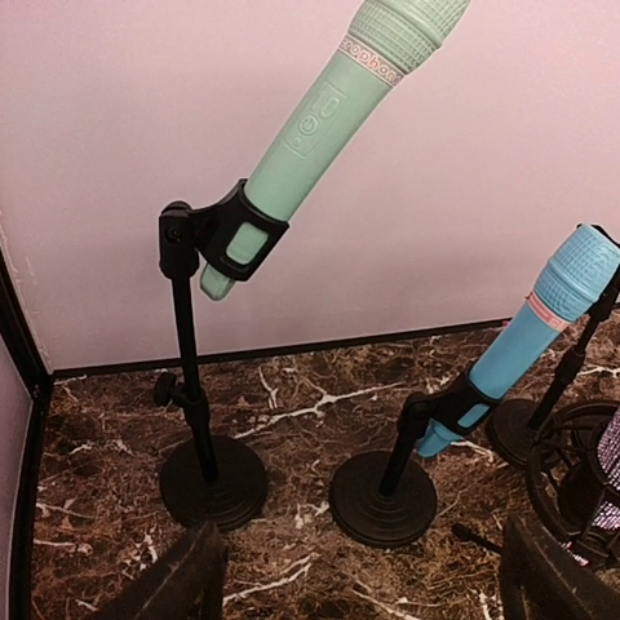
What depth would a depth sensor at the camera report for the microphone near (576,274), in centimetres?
26.2
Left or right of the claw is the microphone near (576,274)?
right
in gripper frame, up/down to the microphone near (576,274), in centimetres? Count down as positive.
-0.3
